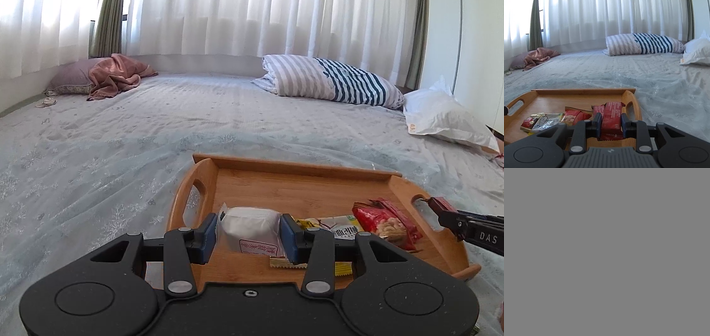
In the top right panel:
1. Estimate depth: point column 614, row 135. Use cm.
It's about 11.4 centimeters away.
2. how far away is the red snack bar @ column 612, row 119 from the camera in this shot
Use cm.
I'd say 12.9 centimeters.
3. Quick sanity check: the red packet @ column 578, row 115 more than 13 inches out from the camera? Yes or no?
No.
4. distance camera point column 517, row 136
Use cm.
Point column 517, row 136 sits about 18.8 centimeters away.
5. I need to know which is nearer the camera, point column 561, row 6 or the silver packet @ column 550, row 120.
The silver packet @ column 550, row 120.
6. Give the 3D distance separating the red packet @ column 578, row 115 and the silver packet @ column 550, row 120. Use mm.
Straight line: 70 millimeters.
